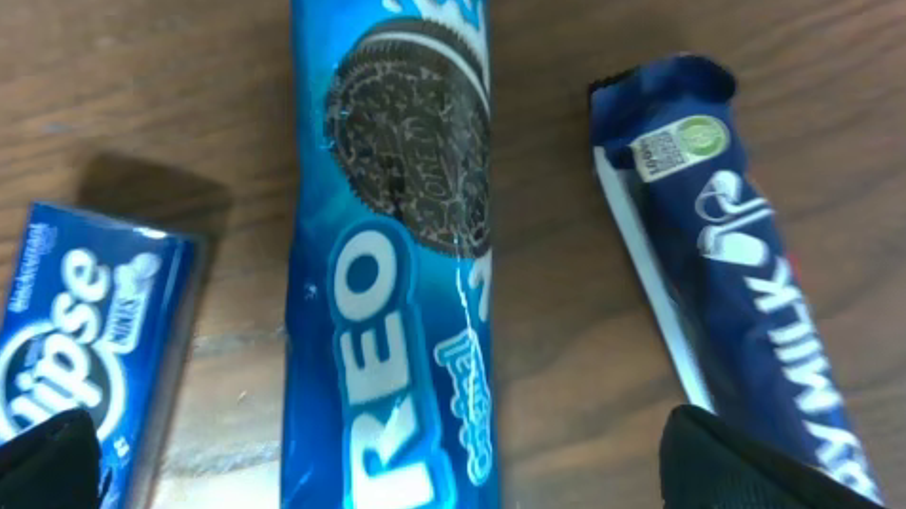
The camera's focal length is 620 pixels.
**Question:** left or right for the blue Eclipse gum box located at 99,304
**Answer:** Left, as far as I can tell.

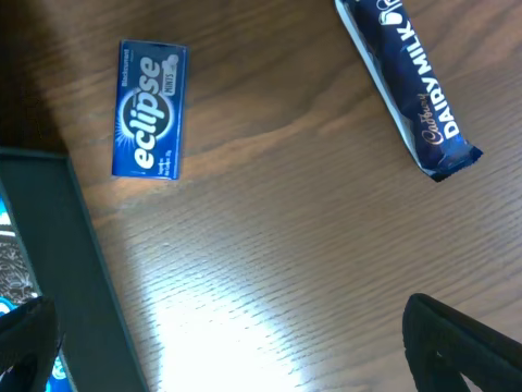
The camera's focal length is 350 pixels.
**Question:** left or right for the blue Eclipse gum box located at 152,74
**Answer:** Left, as far as I can tell.

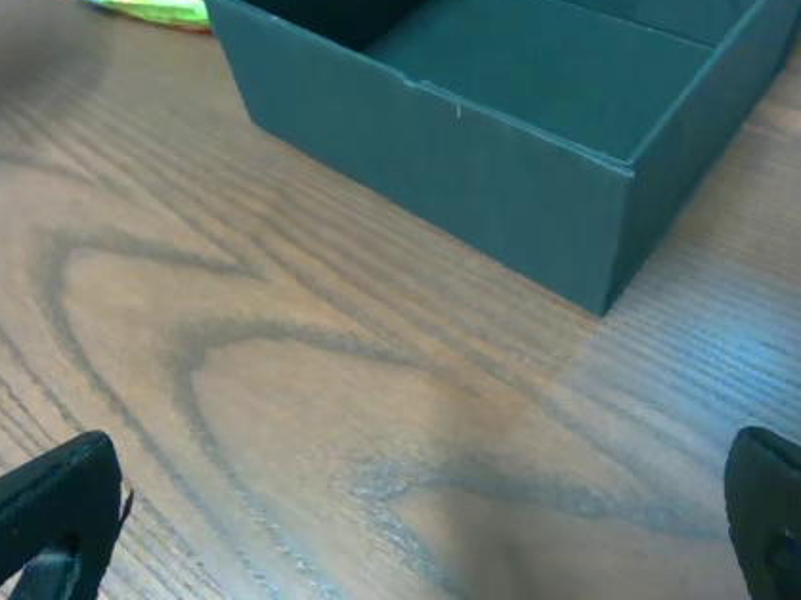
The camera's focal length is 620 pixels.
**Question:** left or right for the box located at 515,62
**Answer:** Right, as far as I can tell.

